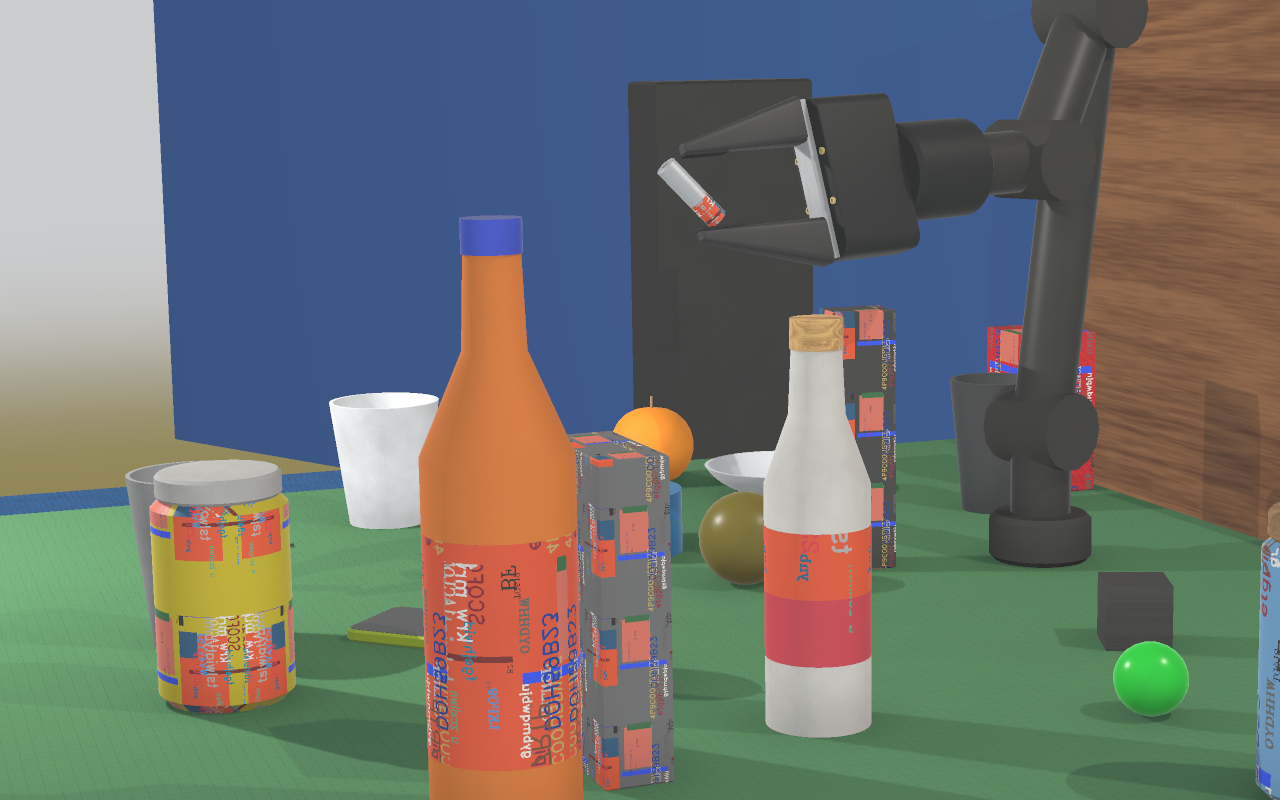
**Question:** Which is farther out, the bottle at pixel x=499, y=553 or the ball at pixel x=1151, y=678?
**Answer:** the ball

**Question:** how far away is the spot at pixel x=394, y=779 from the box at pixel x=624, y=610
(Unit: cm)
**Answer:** roughly 16 cm

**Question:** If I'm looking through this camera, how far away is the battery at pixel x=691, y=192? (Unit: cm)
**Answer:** roughly 143 cm

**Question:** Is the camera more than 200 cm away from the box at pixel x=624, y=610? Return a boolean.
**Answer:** false

